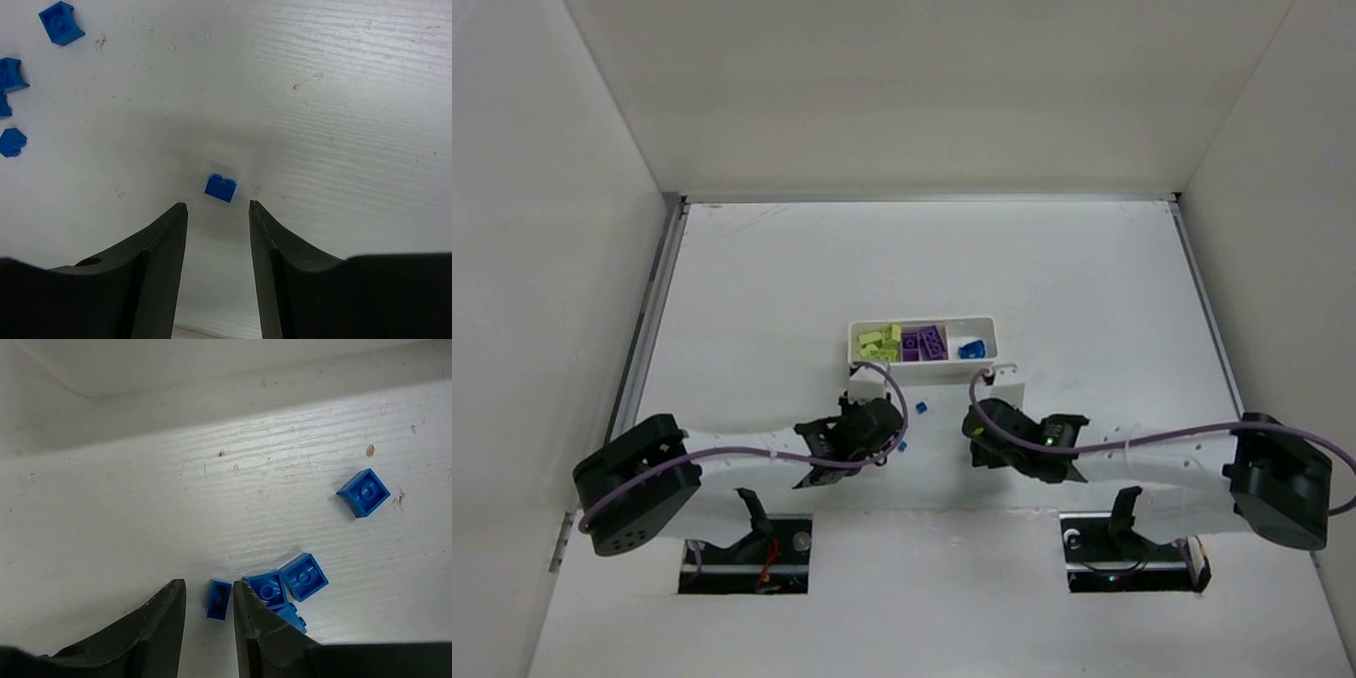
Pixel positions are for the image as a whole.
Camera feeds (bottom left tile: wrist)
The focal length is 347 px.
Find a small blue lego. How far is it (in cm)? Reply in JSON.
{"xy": [220, 599], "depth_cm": 15.3}
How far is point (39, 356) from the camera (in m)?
0.103
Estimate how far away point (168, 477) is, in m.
0.151
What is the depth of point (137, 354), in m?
0.114
